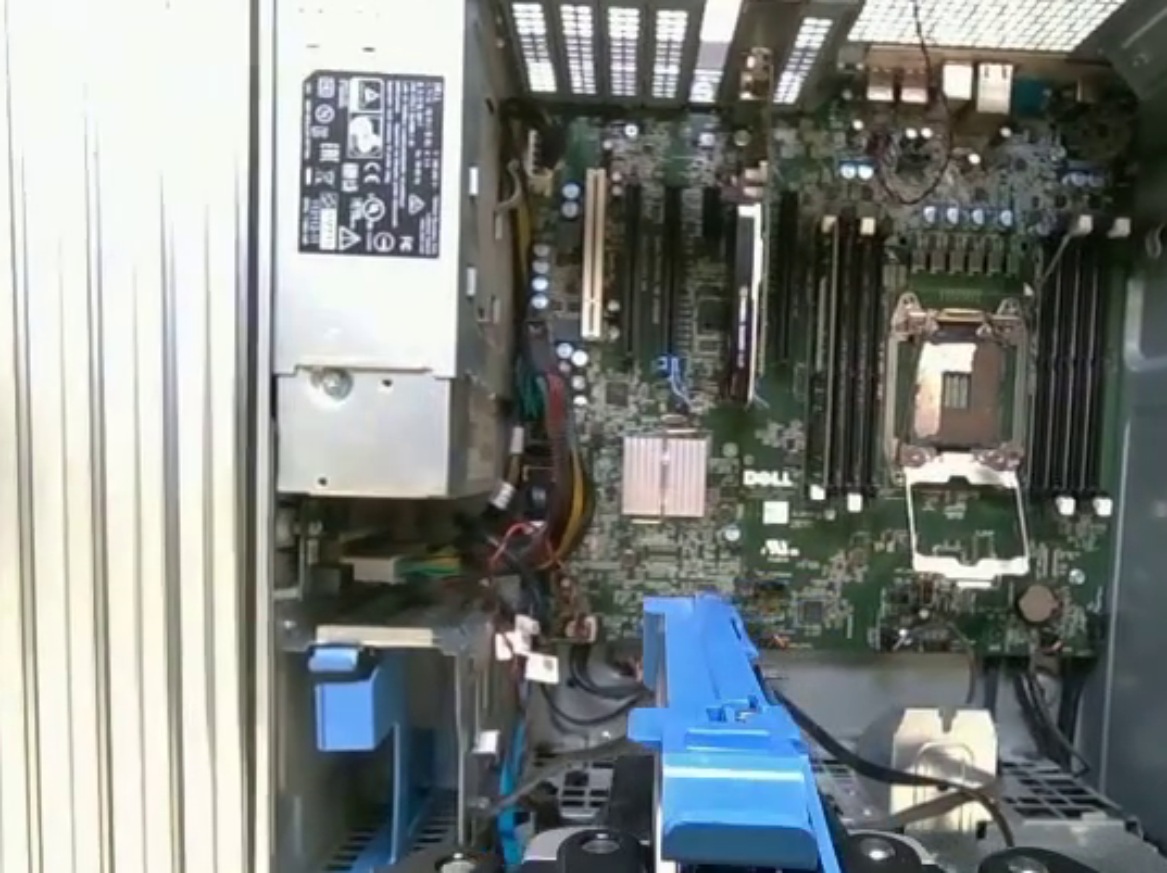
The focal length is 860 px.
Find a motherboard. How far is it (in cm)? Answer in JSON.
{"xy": [833, 320], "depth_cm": 46.3}
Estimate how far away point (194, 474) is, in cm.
49.8
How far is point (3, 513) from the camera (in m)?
0.498
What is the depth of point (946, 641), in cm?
48.2
